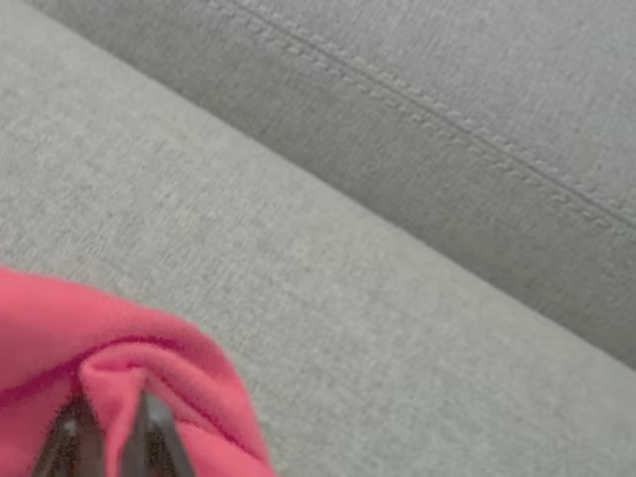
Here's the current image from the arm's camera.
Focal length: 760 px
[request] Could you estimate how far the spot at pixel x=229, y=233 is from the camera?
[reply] About 19.2 cm from the camera.
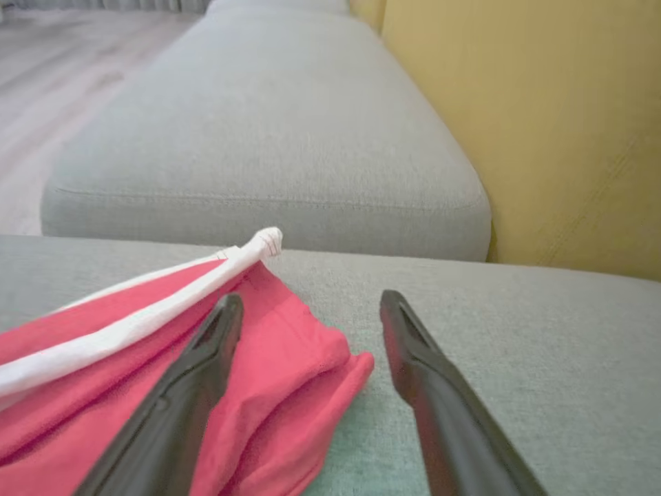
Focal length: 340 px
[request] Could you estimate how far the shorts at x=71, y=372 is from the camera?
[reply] About 14.1 cm from the camera.
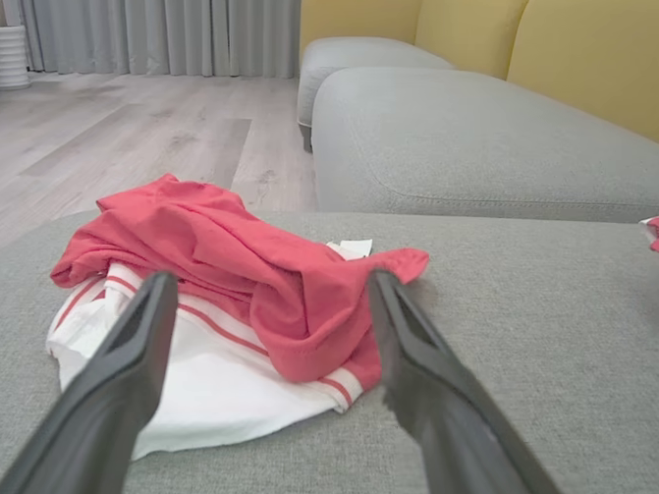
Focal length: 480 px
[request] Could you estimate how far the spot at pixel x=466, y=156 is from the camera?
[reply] About 70.3 cm from the camera.
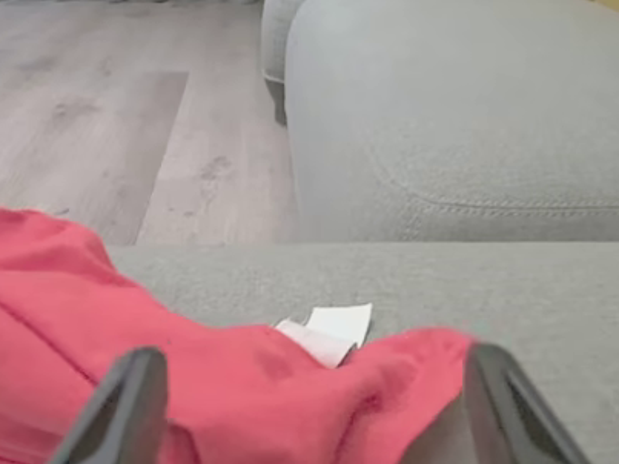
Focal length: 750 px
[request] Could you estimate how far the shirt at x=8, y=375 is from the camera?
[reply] About 17.0 cm from the camera.
